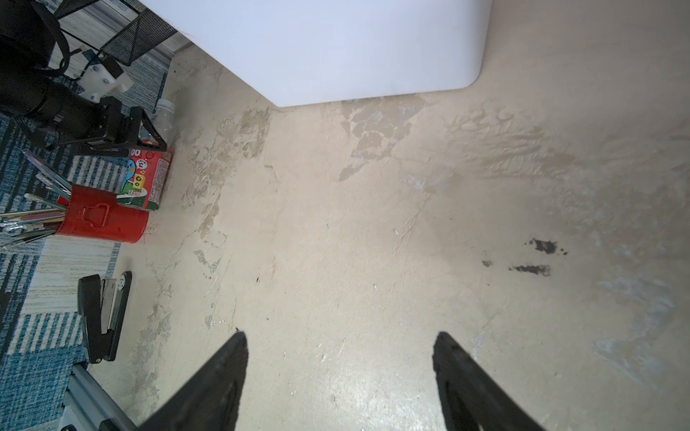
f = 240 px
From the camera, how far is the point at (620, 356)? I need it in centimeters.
14.7 cm.
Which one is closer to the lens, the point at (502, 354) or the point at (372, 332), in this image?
The point at (502, 354).
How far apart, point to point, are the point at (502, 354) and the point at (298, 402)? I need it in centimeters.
19.5 cm.
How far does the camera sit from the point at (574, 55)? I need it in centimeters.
19.0 cm.
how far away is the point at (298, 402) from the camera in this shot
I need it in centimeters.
24.6 cm.
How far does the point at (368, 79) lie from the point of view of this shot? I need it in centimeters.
24.5 cm.
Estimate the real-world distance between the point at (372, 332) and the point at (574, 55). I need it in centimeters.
26.9 cm.
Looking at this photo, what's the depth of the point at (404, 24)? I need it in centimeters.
17.6 cm.
